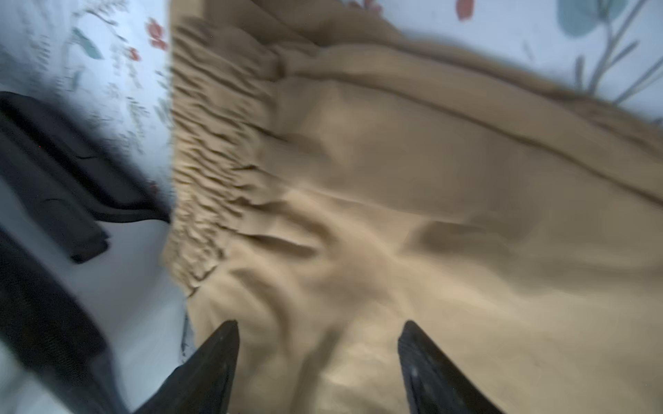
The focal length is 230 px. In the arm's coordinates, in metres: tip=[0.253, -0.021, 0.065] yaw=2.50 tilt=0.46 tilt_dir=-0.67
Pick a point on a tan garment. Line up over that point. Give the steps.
Tan garment: pixel (399, 181)
Where the gripper would land: (349, 272)
Gap right in the image ≈ 0.018 m
Gap up in the image ≈ 0.051 m
Image right, in the arm's axes = (cos(yaw), sin(yaw)) = (cos(2.50), sin(2.50)) = (-0.801, 0.598)
Image up, in the arm's axes = (-sin(yaw), cos(yaw)) = (-0.598, -0.801)
Move = gap right * image right + gap up * image up = 0.018 * (-0.801, 0.598) + 0.051 * (-0.598, -0.801) = (-0.045, -0.030) m
Goal = tip + move = (0.253, -0.021) + (-0.045, -0.030) = (0.208, -0.051) m
Distance to move = sqrt((-0.045)^2 + (-0.030)^2) = 0.054 m
Already lined up (within 0.02 m)? 0.054 >= 0.02, so no
